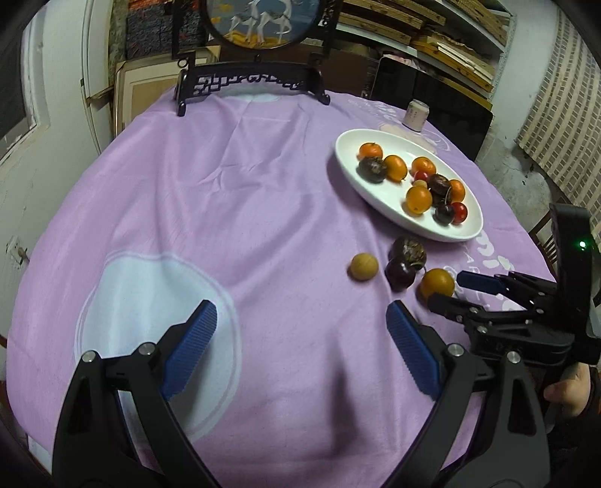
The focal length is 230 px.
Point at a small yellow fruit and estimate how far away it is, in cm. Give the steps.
Position in the image: (363, 267)
Opposite edges: (356, 281), (371, 254)
Span in the image = √((371 − 356)² + (281 − 254)²) = 31 px
Physical span ≈ 2.7 cm
Distance = focal length × physical span ÷ span in the image = 230 × 2.7 ÷ 31 = 20.0 cm
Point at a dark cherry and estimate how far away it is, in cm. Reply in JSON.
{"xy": [400, 274], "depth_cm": 19.2}
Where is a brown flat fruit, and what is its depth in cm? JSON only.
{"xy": [408, 250], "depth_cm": 21.1}
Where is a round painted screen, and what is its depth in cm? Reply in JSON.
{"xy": [259, 81], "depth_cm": 48.2}
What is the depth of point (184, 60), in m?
0.34
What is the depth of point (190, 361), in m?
0.08
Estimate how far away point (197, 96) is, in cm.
43.0
